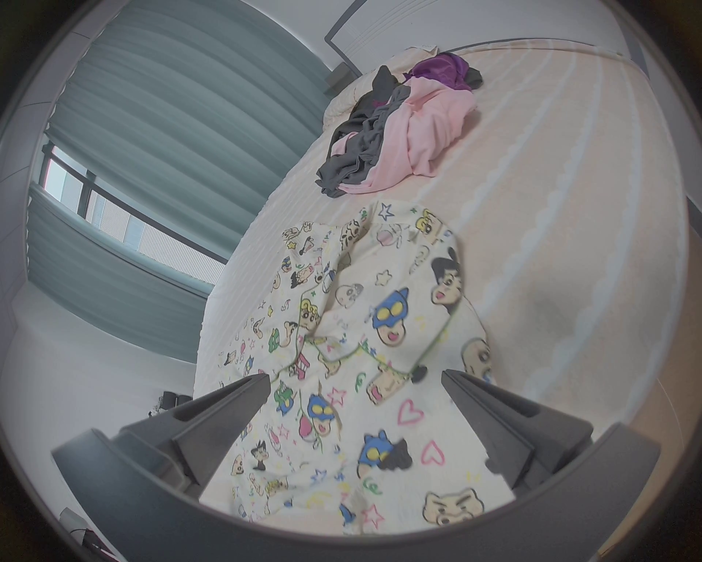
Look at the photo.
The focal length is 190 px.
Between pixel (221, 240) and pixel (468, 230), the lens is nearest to pixel (468, 230).
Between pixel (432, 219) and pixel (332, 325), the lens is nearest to pixel (432, 219).
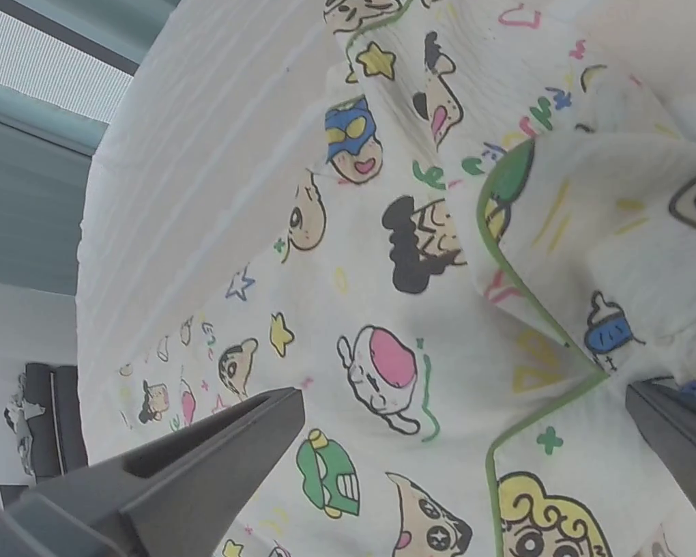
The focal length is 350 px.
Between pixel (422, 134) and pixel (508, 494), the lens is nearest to pixel (508, 494).
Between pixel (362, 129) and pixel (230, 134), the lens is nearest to pixel (362, 129).
